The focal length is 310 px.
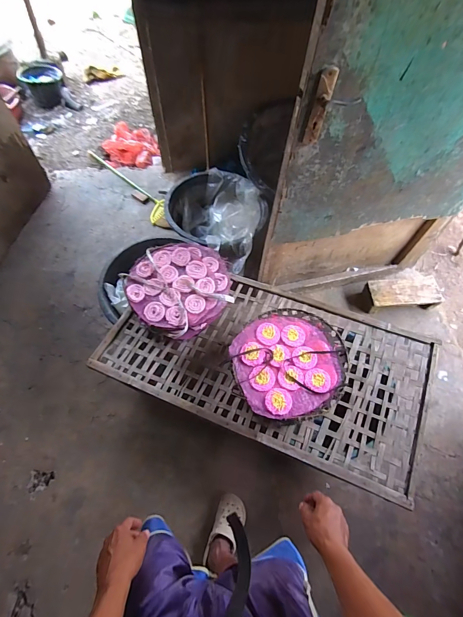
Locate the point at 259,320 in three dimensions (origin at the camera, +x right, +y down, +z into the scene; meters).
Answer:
(0.097, 0.042, 1.069)

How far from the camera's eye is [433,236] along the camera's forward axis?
4.354 ft

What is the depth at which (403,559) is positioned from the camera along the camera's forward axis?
3.384 ft

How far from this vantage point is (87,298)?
1494mm

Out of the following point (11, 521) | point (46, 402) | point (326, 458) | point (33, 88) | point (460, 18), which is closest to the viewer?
point (460, 18)

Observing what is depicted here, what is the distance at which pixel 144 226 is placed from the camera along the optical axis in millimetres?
1698

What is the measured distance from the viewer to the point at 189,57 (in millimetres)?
1315

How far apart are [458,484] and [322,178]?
4.039 feet

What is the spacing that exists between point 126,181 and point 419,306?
1684 millimetres

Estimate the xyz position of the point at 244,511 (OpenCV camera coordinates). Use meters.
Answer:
(0.045, 0.715, 1.096)

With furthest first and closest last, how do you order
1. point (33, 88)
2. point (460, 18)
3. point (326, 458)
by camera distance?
point (33, 88) → point (326, 458) → point (460, 18)

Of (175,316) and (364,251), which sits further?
(364,251)

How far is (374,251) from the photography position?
1.418 meters

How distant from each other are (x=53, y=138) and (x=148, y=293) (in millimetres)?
1453

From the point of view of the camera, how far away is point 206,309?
3.727 feet

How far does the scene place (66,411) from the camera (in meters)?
1.280

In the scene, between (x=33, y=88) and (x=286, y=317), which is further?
(x=33, y=88)

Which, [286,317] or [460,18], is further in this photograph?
[286,317]

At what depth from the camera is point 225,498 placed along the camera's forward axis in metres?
1.122

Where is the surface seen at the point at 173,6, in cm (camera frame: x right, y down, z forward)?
(-21.9, -114.3, 117.6)

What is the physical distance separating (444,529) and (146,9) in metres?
2.208

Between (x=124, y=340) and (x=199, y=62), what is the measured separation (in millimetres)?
1210

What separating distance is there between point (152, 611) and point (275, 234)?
97.8 cm
